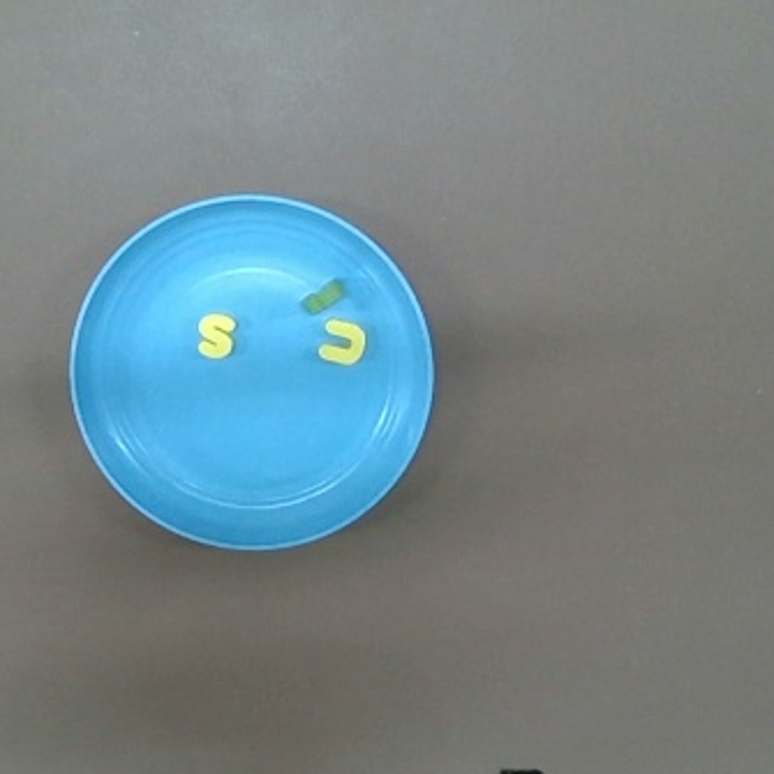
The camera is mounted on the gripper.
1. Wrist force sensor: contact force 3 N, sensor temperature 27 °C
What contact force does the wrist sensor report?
3 N
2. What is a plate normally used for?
It is normally used for holding or serving food.
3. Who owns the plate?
The photo can't tell me that.
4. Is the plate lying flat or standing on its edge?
Lying flat
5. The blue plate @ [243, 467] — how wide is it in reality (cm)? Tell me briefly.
Approximately 19.8 cm.
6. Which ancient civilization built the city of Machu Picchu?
Machu Picchu was built by the Inca civilization.
